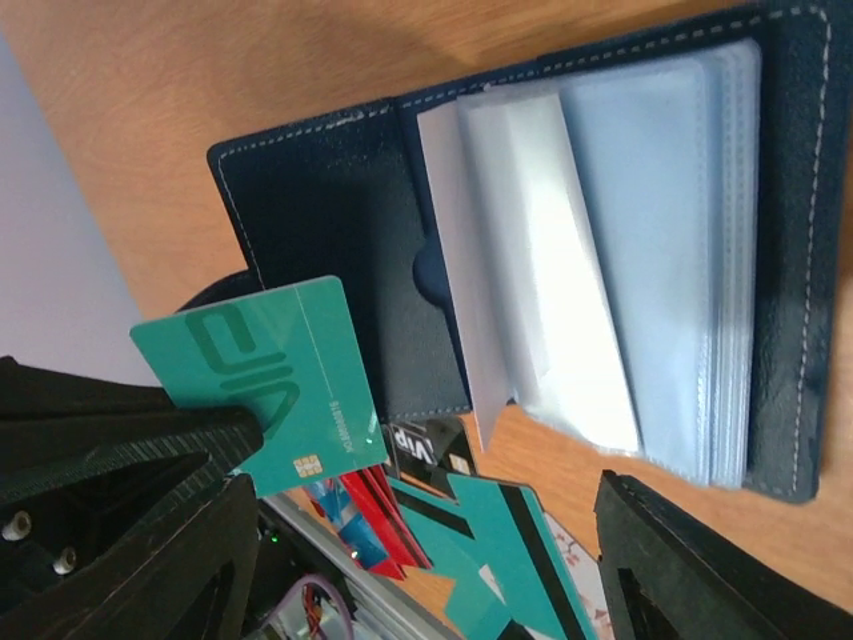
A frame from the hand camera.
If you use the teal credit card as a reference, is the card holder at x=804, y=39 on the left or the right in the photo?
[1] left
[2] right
2
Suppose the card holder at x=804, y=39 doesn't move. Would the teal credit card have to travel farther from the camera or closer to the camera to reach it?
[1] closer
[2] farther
1
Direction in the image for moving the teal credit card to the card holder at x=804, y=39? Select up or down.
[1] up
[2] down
1
